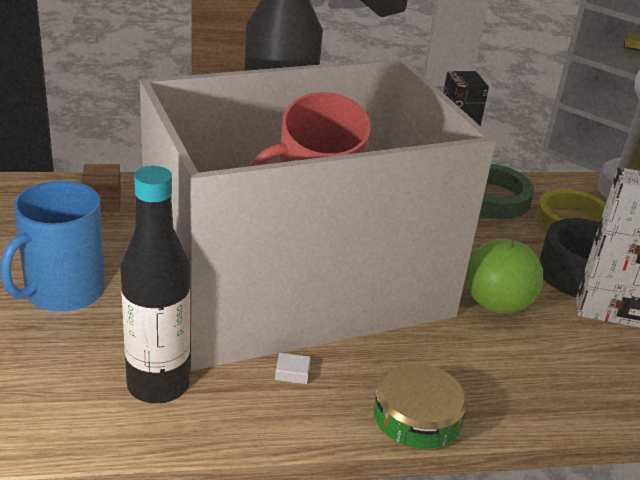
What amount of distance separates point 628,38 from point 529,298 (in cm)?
200.4

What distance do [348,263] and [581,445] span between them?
0.279 m

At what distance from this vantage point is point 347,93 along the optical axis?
0.984 metres

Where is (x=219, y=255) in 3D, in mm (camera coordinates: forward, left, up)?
(798, 91, -14)

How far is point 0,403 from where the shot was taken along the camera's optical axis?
2.652 feet

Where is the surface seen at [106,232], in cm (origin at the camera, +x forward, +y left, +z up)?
(104.6, 25.4, 0.9)

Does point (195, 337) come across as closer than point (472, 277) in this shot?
Yes

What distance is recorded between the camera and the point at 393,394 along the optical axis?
812 millimetres

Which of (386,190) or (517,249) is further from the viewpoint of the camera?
(517,249)

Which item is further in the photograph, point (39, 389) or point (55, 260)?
point (55, 260)

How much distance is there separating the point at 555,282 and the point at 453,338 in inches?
6.60

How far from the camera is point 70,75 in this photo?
9.796ft

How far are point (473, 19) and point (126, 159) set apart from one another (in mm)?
1304

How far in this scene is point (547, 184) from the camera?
1232mm

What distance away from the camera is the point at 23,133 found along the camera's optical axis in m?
2.183

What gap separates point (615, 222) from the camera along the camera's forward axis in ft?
3.007

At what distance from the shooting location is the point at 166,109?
91.1cm
